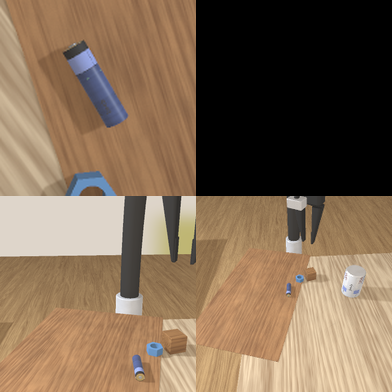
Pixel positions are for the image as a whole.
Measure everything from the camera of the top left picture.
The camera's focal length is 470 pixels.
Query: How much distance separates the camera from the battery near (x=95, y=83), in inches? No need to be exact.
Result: 14
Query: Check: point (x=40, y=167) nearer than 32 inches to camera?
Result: Yes
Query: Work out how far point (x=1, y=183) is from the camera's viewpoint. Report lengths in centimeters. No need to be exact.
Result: 36
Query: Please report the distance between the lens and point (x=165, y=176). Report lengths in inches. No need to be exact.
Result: 15
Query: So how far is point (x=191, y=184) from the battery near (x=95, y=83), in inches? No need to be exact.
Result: 4
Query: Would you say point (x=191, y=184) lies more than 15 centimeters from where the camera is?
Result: Yes
